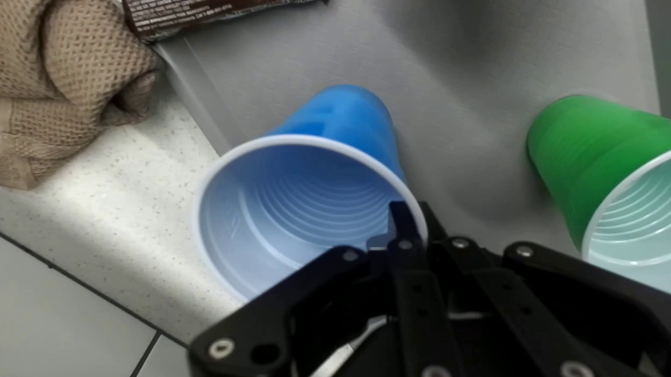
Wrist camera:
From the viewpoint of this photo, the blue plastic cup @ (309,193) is 217 mm away.
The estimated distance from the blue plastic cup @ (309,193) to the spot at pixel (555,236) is 214 mm.
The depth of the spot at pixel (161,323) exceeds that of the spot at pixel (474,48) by 156 mm.
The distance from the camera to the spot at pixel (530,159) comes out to 282 mm.
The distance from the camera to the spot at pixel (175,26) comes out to 226 mm.
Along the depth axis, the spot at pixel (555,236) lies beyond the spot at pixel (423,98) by 42 mm.
